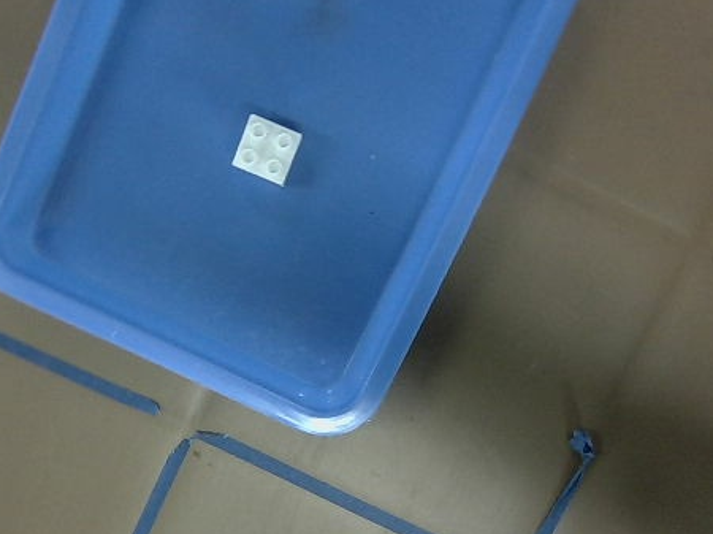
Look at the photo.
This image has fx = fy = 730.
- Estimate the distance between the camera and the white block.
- about 43.4cm
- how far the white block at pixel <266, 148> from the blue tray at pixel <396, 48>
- about 10.1cm
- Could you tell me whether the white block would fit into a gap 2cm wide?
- no
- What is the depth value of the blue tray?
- about 44.5cm
